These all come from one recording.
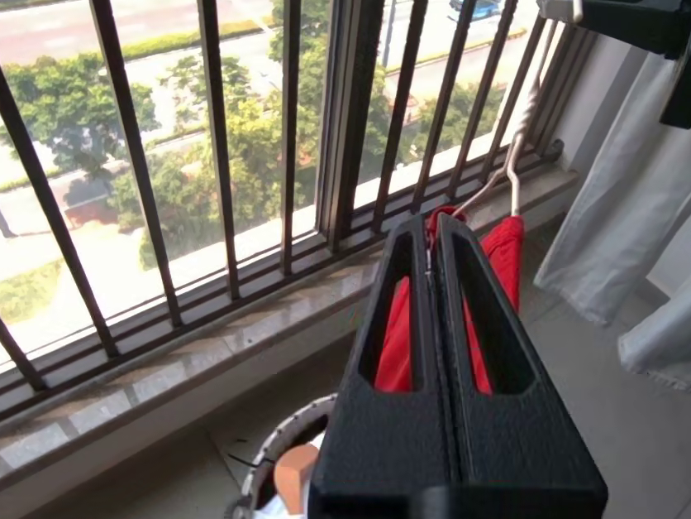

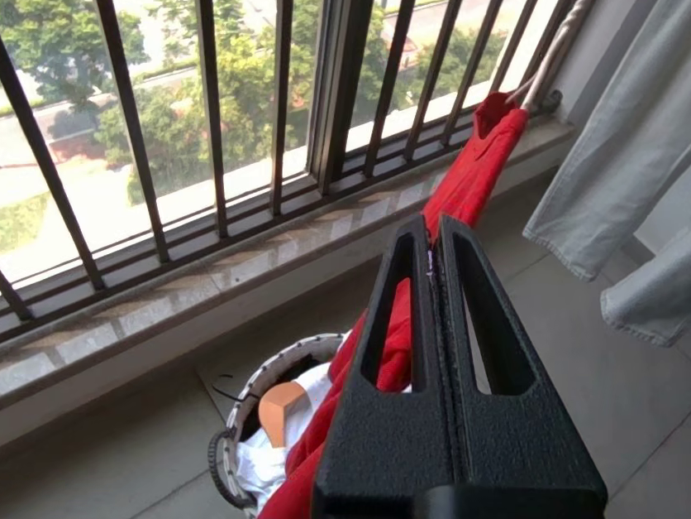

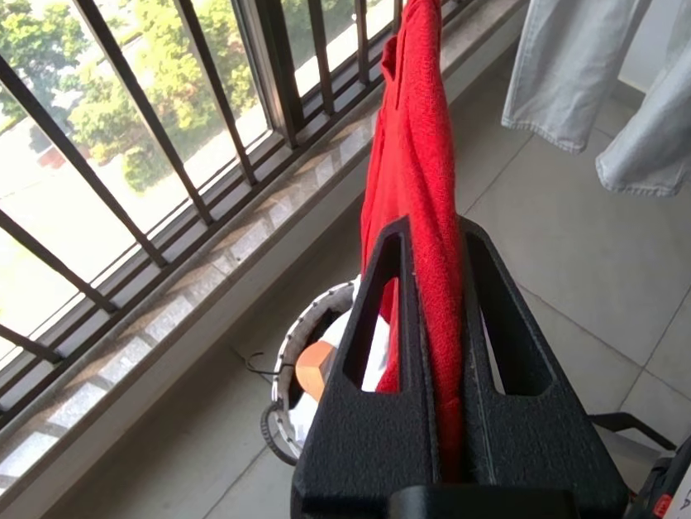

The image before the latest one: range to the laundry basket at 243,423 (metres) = 0.930
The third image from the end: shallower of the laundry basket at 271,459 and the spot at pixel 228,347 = laundry basket at 271,459
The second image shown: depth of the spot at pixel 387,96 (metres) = 1.143
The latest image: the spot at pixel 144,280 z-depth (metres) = 1.101
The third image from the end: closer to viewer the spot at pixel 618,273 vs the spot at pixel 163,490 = spot at pixel 618,273
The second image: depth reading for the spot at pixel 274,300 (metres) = 1.285
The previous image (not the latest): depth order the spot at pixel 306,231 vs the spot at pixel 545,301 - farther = spot at pixel 545,301
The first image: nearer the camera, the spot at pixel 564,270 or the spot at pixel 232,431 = spot at pixel 564,270
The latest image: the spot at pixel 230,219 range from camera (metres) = 1.179
